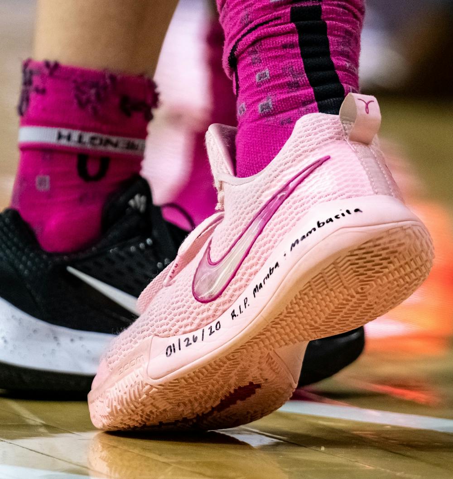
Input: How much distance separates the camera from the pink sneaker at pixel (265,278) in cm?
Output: 62.1
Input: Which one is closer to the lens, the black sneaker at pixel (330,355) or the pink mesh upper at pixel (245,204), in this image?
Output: pink mesh upper
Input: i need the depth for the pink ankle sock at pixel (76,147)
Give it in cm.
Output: 89.5
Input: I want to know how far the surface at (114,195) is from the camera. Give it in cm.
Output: 91.4
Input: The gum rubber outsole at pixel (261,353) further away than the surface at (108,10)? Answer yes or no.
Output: no
